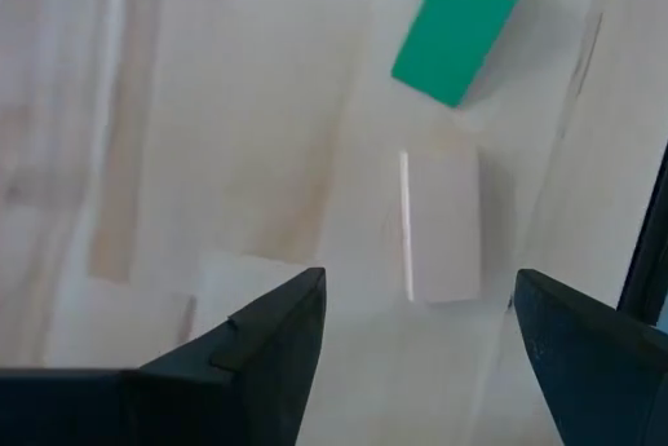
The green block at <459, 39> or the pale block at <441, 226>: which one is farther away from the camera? The pale block, by depth.
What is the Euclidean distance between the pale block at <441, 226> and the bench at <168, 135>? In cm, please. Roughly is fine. Looks like 12 cm.
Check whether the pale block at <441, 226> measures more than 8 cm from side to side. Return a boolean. false
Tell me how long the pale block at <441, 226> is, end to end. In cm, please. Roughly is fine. About 7 cm, I think.
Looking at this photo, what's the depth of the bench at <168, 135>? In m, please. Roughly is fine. I'd say 0.17 m.
